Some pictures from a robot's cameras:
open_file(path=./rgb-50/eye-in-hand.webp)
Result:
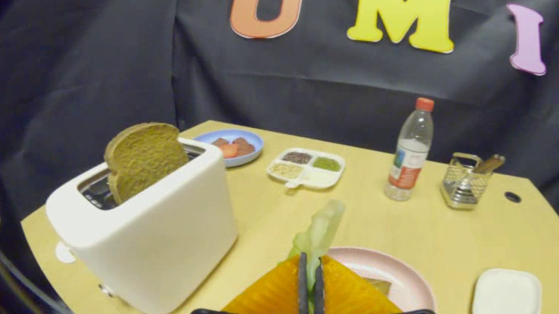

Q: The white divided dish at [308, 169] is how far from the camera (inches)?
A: 21.3
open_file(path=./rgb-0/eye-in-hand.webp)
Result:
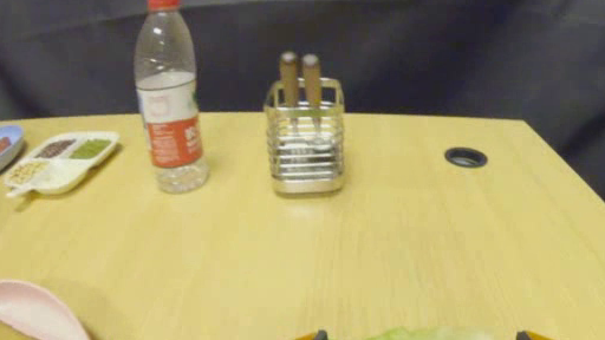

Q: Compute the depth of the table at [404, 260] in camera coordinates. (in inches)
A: 12.2
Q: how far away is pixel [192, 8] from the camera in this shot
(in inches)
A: 26.1
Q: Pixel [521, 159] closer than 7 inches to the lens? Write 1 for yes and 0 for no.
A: 0
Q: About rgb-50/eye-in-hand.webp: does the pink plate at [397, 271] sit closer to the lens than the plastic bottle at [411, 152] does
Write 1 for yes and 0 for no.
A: 1
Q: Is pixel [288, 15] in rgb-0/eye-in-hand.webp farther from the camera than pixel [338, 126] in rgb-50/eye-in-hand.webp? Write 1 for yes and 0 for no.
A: 0
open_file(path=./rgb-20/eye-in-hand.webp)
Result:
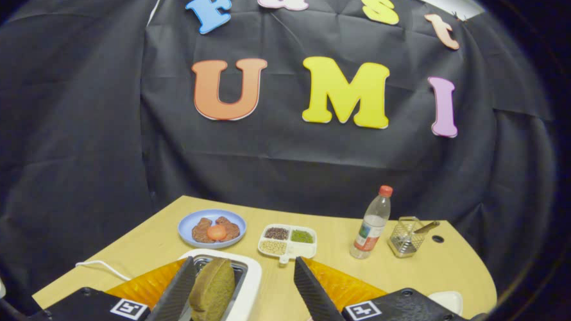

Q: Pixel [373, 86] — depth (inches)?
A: 29.8
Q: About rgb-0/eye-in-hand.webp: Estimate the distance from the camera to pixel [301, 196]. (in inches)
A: 16.0
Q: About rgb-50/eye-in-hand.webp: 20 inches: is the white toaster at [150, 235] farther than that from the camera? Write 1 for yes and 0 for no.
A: 0
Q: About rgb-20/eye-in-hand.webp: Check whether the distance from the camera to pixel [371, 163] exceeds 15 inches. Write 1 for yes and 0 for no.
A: 1
